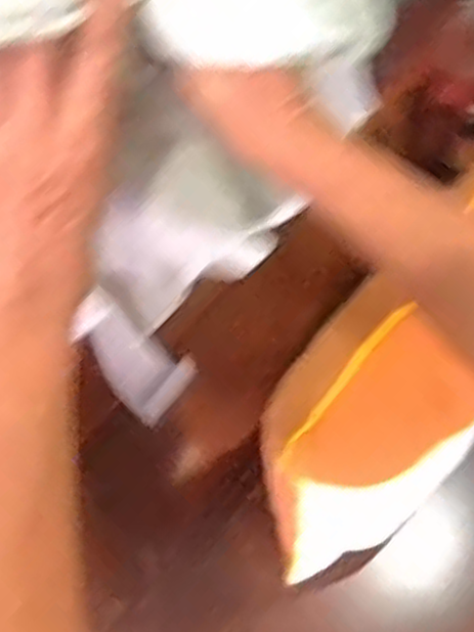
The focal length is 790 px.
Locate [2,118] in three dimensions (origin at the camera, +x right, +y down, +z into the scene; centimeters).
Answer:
(-9.3, -7.9, 30.6)

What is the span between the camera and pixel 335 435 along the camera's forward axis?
1.041 m

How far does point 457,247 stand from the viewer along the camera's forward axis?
34.3 cm

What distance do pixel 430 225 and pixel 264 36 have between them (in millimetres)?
127

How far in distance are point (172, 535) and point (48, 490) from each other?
69.6 cm

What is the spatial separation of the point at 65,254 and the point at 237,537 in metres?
0.696

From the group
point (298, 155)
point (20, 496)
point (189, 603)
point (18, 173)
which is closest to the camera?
point (20, 496)

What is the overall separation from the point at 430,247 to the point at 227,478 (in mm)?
666

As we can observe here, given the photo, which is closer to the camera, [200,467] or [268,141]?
[268,141]

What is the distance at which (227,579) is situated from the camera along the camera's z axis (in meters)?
0.956

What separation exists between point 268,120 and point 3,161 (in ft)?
0.380

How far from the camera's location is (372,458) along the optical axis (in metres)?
1.040

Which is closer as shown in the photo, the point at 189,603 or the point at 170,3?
the point at 170,3

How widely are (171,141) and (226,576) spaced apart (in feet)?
2.165

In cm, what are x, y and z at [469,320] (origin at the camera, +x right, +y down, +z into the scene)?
(10.2, 0.2, 34.9)

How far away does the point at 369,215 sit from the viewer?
1.155 feet

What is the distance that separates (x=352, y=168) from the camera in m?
0.349

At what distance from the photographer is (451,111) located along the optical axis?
978 millimetres

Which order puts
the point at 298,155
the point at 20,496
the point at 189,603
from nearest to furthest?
the point at 20,496
the point at 298,155
the point at 189,603

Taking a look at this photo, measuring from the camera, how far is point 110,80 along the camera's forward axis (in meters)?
0.319

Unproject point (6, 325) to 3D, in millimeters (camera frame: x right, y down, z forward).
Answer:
(-89, 4, 306)

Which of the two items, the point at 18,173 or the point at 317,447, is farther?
the point at 317,447

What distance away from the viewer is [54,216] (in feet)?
1.076
